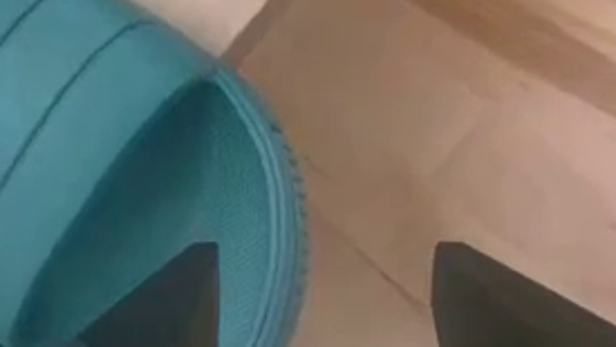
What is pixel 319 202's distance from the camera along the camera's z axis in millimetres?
371

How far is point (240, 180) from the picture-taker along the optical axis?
0.199 meters

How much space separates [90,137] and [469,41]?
21.8cm

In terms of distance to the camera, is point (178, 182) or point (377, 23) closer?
point (178, 182)

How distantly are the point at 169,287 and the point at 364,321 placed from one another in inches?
10.86

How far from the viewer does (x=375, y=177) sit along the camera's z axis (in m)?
0.360

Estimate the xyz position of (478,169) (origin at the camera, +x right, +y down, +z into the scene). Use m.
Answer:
(0.078, -0.002, 0.341)

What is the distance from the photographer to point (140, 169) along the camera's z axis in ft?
0.659

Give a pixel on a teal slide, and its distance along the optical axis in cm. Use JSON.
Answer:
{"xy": [30, 160], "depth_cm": 19.0}

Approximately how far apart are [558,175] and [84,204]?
0.219 metres

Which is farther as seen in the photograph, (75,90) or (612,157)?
(612,157)

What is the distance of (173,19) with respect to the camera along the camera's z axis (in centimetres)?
24.8

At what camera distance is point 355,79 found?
0.371 meters

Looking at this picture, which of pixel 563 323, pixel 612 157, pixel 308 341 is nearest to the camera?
pixel 563 323

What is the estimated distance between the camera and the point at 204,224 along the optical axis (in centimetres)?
20.2

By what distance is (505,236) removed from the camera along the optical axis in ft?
1.091

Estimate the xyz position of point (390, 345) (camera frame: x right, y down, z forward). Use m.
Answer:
(0.038, 0.081, 0.347)
